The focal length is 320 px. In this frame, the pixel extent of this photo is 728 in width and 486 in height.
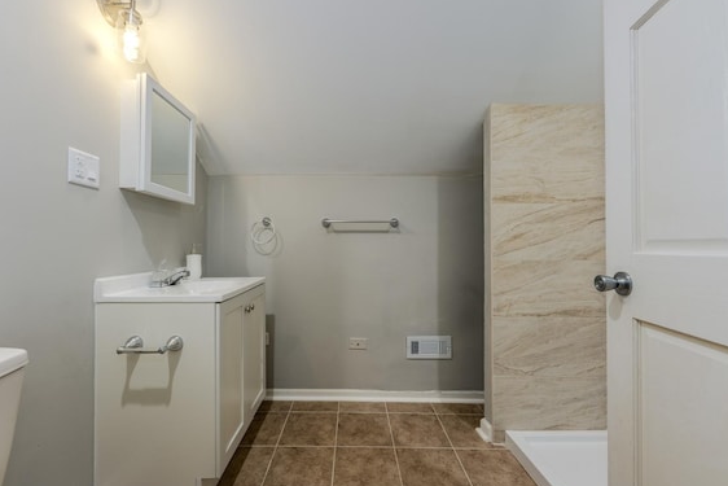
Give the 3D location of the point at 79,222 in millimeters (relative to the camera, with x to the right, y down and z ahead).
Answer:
(-991, -72, 1058)

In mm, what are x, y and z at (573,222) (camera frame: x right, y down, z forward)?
(1050, -106, 1672)

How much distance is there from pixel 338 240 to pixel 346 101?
0.85m

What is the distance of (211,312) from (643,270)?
4.03 ft

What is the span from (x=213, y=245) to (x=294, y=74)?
1197 mm

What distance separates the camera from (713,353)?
0.57m

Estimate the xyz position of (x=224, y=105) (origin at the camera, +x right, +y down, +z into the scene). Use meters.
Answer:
(-0.76, -0.74, 1.68)

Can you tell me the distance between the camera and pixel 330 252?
2120 mm

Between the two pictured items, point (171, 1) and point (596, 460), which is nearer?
point (171, 1)

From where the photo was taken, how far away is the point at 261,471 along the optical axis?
1390 millimetres

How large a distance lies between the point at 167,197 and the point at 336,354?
53.8 inches

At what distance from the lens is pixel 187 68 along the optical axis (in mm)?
1499

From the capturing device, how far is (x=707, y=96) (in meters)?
0.57

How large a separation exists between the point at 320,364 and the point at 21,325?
1.52 meters

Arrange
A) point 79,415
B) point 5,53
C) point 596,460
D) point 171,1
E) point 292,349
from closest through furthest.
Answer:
point 5,53, point 79,415, point 171,1, point 596,460, point 292,349

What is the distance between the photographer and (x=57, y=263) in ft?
3.22

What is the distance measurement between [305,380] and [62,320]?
140cm

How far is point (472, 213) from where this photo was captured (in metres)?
2.16

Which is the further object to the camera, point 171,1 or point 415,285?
point 415,285

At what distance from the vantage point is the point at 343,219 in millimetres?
2129

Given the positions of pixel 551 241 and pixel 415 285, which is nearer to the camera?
pixel 551 241

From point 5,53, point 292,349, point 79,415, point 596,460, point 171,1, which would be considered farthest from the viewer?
point 292,349

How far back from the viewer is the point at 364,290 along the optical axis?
213 centimetres
